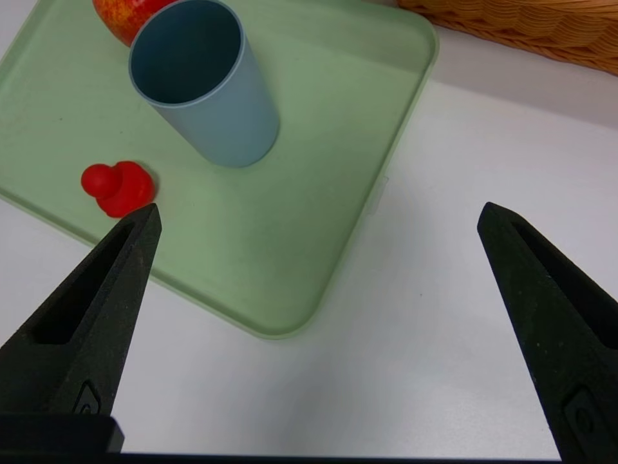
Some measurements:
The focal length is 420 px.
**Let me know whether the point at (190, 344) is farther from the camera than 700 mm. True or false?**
false

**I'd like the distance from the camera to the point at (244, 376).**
about 287 mm

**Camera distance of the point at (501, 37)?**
about 312 mm

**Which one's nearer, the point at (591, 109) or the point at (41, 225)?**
the point at (591, 109)

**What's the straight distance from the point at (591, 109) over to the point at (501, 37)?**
about 80 mm

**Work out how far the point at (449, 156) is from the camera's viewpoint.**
about 305 mm

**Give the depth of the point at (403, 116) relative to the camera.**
about 317 mm

